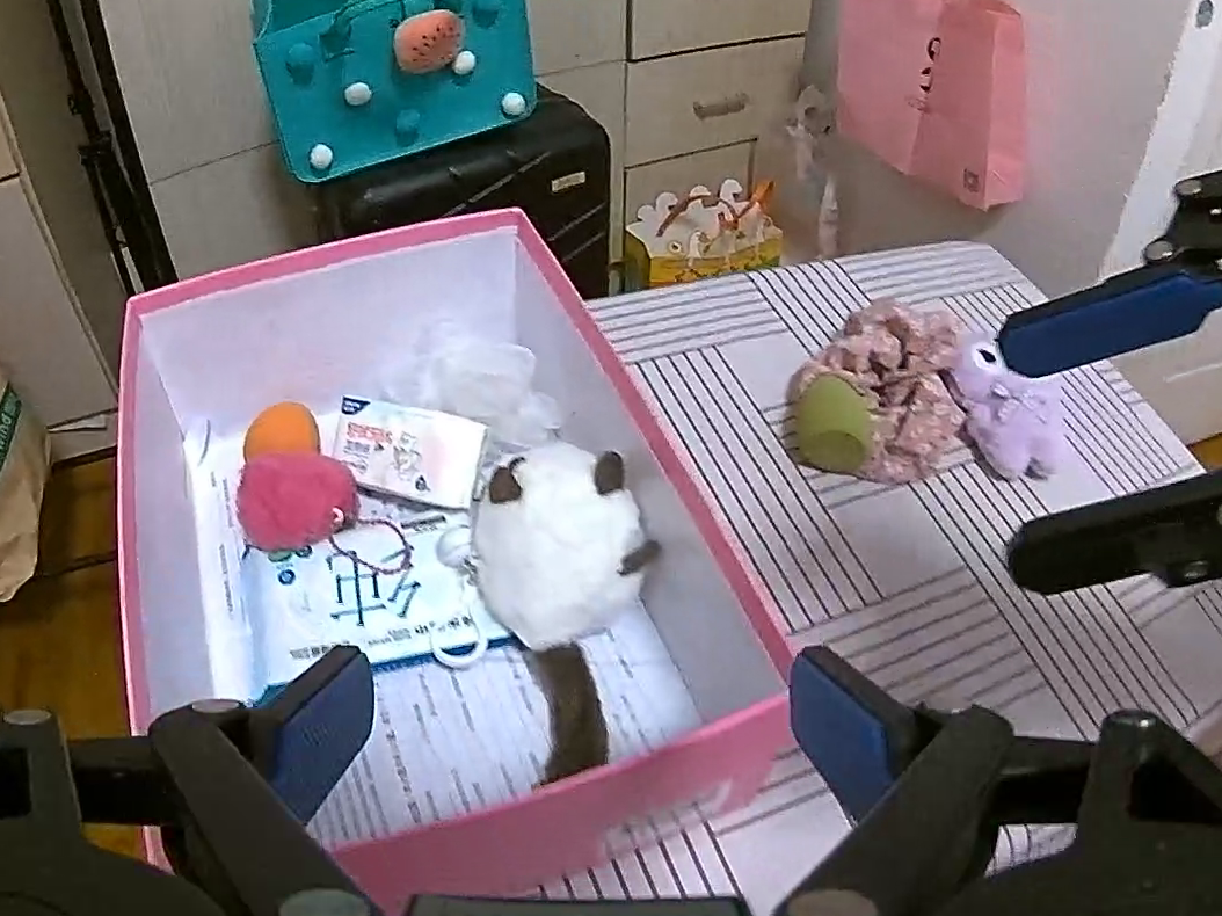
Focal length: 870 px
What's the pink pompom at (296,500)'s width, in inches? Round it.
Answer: 2in
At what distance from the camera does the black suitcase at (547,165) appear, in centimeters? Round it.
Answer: 95cm
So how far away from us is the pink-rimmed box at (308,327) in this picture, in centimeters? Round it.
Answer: 41cm
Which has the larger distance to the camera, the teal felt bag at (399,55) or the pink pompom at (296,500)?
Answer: the teal felt bag
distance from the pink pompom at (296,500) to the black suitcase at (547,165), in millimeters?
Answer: 690mm
